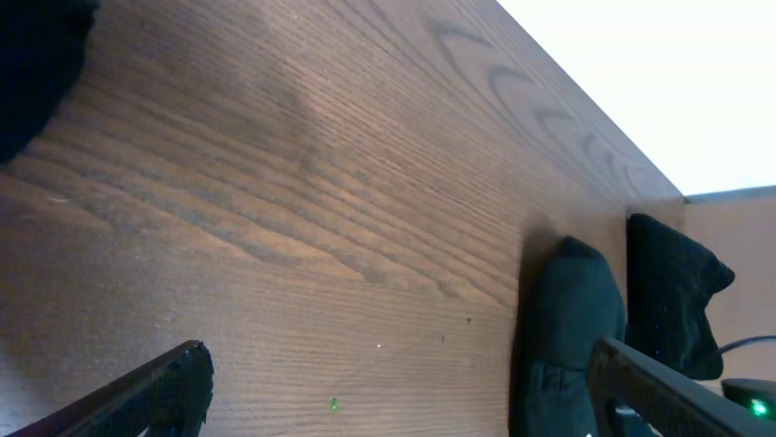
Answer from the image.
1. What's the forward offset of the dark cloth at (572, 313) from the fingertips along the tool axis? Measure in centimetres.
around 24.0 cm
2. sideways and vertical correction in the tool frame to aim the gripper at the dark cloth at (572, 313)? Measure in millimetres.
182 mm to the right / 185 mm down
